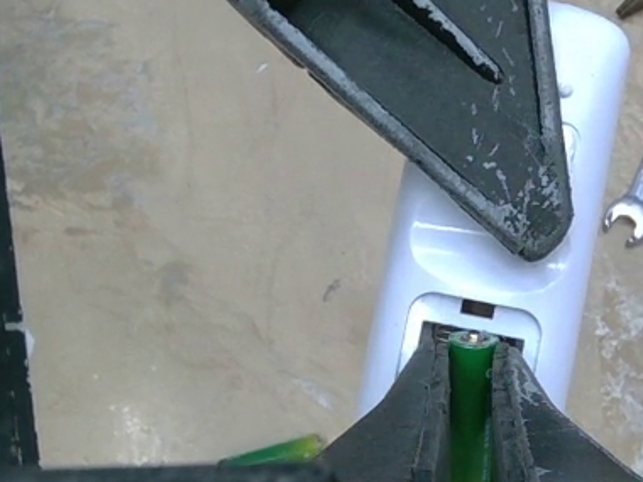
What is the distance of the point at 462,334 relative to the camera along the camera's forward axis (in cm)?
14.9

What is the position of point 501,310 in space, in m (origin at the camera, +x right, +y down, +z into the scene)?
(0.037, 0.014, 0.148)

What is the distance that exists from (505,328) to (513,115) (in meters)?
0.043

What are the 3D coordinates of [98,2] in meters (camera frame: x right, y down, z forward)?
(-0.131, -0.144, 0.480)

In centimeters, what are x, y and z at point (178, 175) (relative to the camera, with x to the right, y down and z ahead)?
(-7.2, -3.5, 40.9)

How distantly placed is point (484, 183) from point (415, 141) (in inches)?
0.62

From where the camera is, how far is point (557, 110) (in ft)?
0.452

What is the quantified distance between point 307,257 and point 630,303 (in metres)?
0.159

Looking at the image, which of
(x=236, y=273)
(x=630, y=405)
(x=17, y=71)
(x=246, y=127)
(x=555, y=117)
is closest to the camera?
(x=555, y=117)

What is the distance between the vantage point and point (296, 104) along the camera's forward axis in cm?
41.8

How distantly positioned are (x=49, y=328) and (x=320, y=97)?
0.178 metres

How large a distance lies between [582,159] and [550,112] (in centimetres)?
1.6

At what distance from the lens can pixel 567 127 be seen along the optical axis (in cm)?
14.6

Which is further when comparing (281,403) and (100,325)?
(100,325)

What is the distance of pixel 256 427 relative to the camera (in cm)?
33.7

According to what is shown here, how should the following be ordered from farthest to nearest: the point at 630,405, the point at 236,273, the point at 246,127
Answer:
the point at 246,127, the point at 236,273, the point at 630,405

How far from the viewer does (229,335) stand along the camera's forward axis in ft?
1.182

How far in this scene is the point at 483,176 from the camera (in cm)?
14.1

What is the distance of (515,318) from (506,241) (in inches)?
0.69

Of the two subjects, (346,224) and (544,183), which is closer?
(544,183)

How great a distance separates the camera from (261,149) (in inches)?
16.06

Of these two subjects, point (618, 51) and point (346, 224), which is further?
point (346, 224)

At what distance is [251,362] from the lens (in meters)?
0.352
